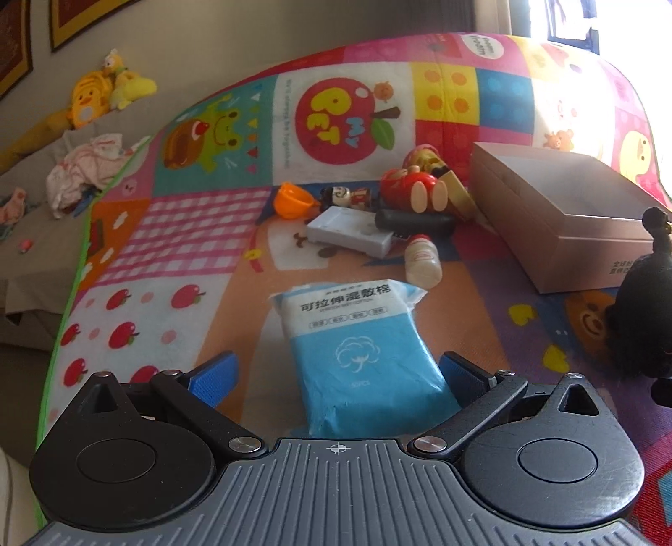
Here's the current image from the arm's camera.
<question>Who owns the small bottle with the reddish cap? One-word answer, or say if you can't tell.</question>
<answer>Unknown</answer>
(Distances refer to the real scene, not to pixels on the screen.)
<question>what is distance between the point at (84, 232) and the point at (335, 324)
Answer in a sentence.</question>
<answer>The direct distance between the point at (84, 232) and the point at (335, 324) works out to 18.5 inches.</answer>
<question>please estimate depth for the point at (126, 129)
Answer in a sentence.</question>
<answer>The depth of the point at (126, 129) is 35.3 inches.</answer>
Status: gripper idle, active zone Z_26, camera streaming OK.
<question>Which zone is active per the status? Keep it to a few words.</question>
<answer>zone Z_26</answer>
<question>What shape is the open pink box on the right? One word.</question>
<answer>Rectangular</answer>
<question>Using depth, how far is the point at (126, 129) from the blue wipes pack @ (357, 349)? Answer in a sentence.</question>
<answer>Between the point at (126, 129) and the blue wipes pack @ (357, 349), the distance is 49.8 inches.</answer>
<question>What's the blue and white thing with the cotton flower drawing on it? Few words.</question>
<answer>a pack of cotton wipes</answer>
